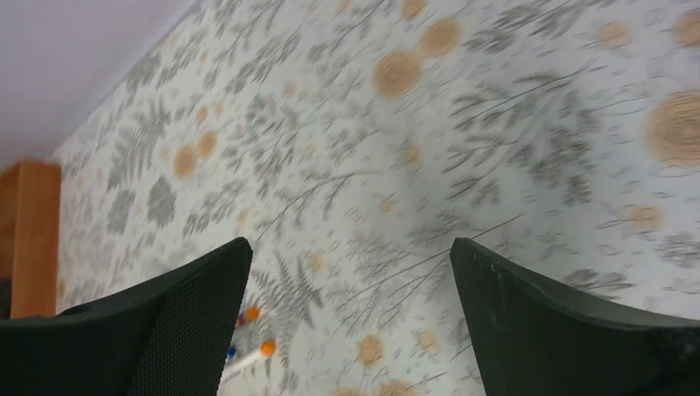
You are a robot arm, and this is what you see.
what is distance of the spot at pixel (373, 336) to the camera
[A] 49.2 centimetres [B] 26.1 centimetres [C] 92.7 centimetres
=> B
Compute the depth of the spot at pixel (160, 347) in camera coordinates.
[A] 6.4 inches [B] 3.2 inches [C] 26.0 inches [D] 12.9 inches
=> B
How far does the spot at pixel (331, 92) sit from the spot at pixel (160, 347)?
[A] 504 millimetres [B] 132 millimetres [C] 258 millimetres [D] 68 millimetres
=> C
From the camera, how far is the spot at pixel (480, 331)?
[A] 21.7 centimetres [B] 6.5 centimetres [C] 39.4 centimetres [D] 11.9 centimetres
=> D
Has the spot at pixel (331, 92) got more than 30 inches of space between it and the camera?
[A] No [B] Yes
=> A
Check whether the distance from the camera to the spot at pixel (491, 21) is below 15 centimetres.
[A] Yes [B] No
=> B
